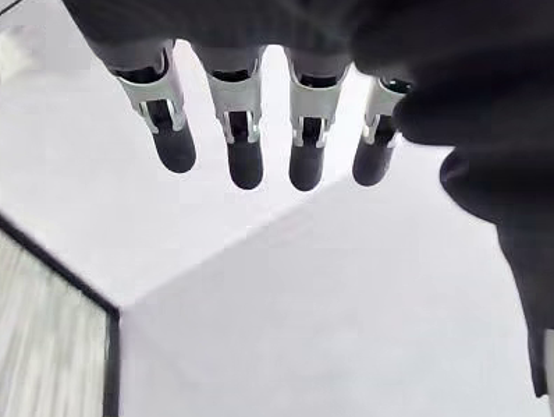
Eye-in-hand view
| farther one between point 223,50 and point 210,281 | point 210,281 |
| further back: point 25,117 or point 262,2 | point 25,117 |
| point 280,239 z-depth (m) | 1.429 |
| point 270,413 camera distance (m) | 0.982 |
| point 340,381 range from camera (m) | 0.951 |
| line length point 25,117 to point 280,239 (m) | 0.772 |
